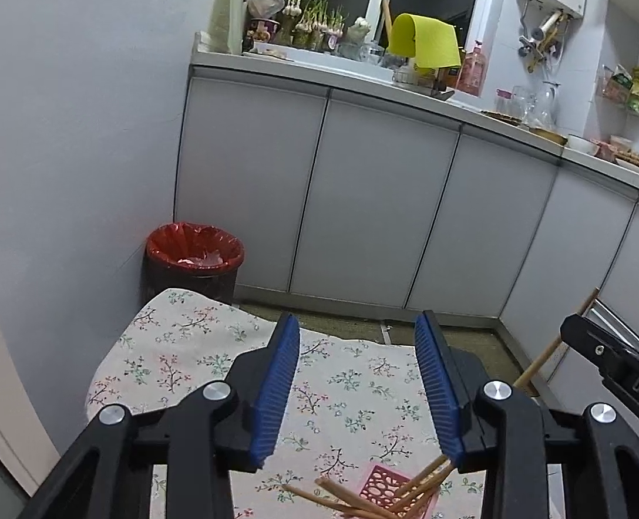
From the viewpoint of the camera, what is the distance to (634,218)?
2.227 ft

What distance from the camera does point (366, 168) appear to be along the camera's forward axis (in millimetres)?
1019

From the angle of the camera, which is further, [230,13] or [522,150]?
[522,150]

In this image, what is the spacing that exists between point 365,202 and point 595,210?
0.713 meters

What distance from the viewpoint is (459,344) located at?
123.6cm

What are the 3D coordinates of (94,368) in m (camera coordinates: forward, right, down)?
(0.628, -0.475, 0.234)

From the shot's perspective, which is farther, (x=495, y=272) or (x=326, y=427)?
(x=495, y=272)

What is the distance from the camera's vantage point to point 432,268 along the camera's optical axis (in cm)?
117.5

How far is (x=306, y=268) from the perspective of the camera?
45.71 inches

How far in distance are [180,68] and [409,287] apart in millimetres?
987

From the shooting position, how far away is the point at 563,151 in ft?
3.172

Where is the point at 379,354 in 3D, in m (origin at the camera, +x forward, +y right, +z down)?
(0.627, 0.104, 0.171)

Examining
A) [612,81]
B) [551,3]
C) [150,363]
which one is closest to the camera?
[150,363]

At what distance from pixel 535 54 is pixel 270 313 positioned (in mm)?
1638

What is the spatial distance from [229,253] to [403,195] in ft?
1.753

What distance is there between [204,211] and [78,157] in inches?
23.25

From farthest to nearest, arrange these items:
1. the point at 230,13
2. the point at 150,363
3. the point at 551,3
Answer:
the point at 551,3 > the point at 230,13 > the point at 150,363

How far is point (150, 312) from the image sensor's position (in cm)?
54.2

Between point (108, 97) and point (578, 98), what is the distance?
1723 millimetres

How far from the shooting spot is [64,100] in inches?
15.37

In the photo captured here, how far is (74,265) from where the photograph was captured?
0.526 metres

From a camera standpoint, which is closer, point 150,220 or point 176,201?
point 150,220

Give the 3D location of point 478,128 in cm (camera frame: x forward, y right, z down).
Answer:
(96.5, 47.8, -39.3)
